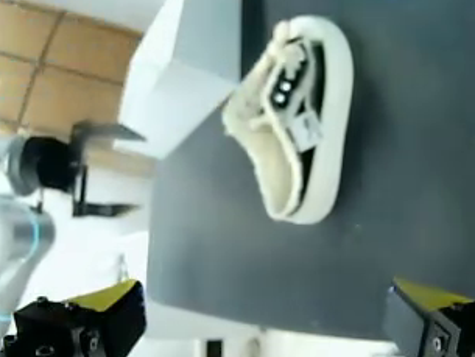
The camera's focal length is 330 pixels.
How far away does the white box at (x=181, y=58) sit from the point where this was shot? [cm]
about 51.7 cm
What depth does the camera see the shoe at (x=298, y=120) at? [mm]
about 330 mm
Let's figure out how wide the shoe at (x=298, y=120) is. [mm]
about 142 mm
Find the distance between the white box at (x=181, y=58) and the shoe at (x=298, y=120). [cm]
about 28.9 cm
